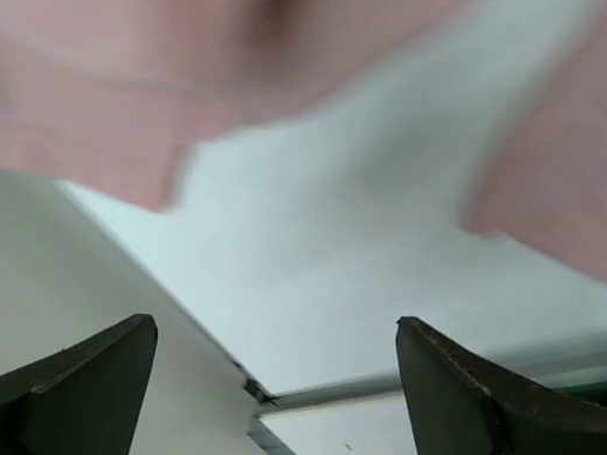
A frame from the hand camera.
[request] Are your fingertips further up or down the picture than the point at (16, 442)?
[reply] up
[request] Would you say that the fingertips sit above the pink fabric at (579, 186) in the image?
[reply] no
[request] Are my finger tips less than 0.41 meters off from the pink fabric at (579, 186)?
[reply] yes
